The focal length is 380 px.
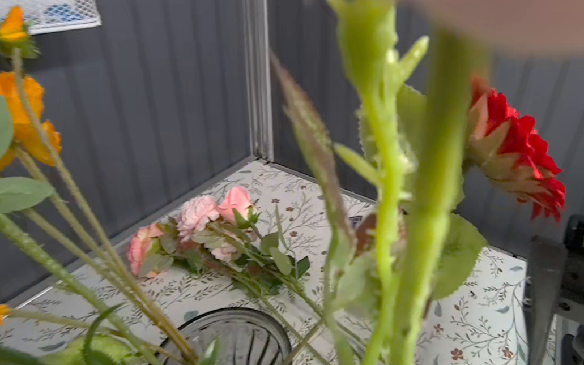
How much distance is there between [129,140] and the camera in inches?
29.00

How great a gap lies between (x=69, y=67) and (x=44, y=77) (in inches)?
1.33

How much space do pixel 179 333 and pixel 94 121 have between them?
47.0 centimetres

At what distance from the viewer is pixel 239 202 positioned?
63.2cm

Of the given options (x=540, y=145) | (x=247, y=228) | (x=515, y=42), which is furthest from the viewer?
(x=247, y=228)

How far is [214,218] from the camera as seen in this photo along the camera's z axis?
2.055 feet

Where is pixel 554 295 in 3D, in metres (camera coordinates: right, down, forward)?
(0.156, 0.064, 0.196)

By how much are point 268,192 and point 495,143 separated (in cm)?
68.4

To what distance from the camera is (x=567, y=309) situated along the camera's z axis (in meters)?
0.221

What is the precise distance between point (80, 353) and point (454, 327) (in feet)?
1.558

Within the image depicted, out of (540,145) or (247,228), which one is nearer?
(540,145)

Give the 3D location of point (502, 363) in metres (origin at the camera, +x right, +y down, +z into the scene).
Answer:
(0.299, 0.244, 0.487)

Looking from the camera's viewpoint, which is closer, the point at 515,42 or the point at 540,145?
the point at 515,42

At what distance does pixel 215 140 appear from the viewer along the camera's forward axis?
89.8cm

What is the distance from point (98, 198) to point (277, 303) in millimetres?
345

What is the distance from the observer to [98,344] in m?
0.272

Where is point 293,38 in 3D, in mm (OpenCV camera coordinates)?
(13, -289, 838)

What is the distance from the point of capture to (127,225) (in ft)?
2.602

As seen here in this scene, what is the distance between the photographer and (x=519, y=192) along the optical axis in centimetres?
19.1

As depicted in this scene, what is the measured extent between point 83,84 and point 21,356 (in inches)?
19.64

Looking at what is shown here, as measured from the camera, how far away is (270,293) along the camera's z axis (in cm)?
62.1

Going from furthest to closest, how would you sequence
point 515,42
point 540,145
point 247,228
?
point 247,228, point 540,145, point 515,42
